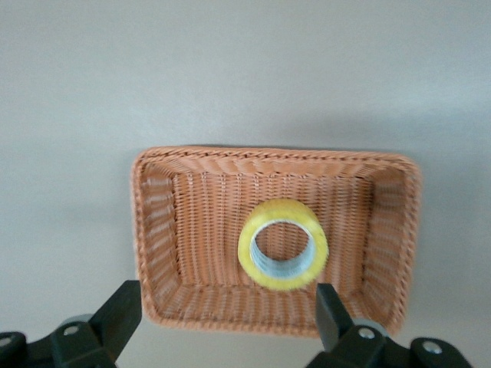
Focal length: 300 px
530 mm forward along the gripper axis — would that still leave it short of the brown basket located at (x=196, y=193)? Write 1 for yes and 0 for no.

0

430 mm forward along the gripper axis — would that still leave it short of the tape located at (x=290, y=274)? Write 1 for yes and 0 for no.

0

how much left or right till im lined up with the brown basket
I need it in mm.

63 mm left

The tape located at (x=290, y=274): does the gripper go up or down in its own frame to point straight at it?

Down

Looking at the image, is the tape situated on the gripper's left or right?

Right

